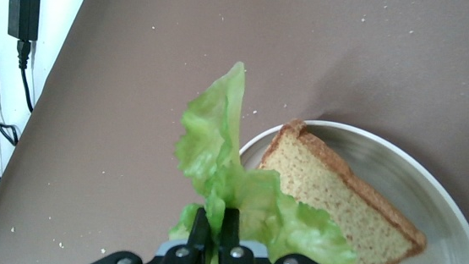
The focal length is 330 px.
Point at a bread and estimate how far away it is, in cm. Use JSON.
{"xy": [317, 176], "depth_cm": 22.0}
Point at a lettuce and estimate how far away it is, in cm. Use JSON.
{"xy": [285, 224], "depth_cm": 15.3}
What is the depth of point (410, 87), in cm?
21.7
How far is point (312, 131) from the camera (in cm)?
23.3
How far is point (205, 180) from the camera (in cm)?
15.6
